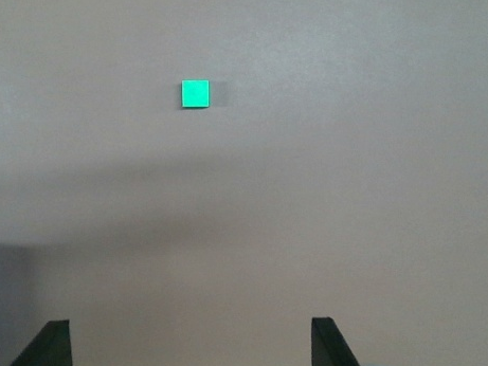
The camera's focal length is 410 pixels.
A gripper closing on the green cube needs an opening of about 0.036 m.
